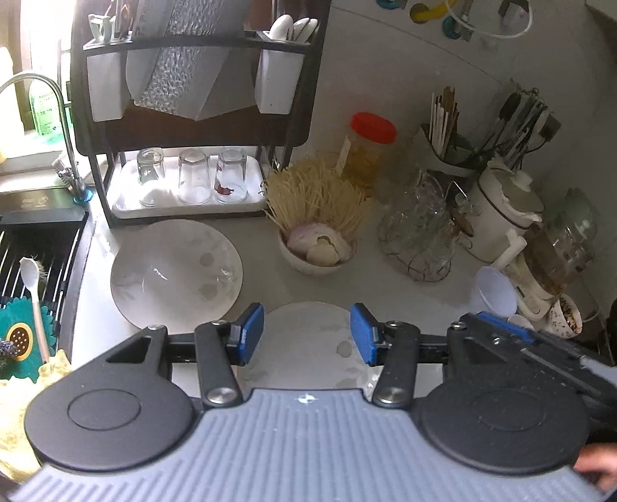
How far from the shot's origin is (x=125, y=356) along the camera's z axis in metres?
0.073

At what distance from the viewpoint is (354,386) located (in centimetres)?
33.5

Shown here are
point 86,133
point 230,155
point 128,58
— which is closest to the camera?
point 128,58

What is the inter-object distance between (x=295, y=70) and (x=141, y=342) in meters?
0.340

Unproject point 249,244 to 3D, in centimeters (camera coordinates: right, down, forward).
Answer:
(-9.3, 0.3, 45.3)

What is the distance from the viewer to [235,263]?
15.27 inches

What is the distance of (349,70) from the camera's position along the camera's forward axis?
460mm

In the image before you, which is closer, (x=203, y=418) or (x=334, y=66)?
(x=203, y=418)

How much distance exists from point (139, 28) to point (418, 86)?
0.517m

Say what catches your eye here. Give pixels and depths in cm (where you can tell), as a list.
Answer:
- sink [35, 247]
- white bowl [308, 265]: 38.3 cm
- black dish rack [193, 128]: 38.5 cm
- red-lidded jar [368, 149]: 51.4 cm

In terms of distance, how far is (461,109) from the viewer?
1.846 feet

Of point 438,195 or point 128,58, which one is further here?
point 438,195

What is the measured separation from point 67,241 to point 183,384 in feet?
1.073

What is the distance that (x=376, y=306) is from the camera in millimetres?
439

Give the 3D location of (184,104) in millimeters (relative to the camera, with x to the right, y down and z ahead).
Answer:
(-157, -174, 311)

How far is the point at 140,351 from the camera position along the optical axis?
80mm

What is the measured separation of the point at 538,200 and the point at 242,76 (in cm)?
63.4

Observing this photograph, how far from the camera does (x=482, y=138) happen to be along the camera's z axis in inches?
24.02
